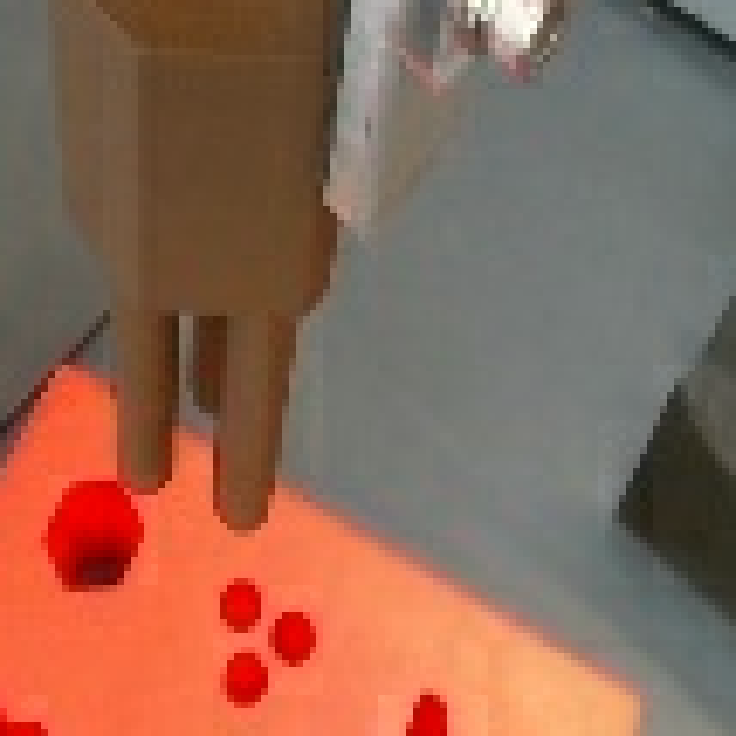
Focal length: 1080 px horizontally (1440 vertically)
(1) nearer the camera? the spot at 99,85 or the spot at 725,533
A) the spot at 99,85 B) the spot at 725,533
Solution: A) the spot at 99,85
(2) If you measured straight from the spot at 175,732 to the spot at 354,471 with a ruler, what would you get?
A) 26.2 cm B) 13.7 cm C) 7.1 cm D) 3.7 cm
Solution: B) 13.7 cm
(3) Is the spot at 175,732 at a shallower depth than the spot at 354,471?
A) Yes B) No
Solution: A) Yes
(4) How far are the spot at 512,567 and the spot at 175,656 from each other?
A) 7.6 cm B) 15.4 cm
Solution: B) 15.4 cm
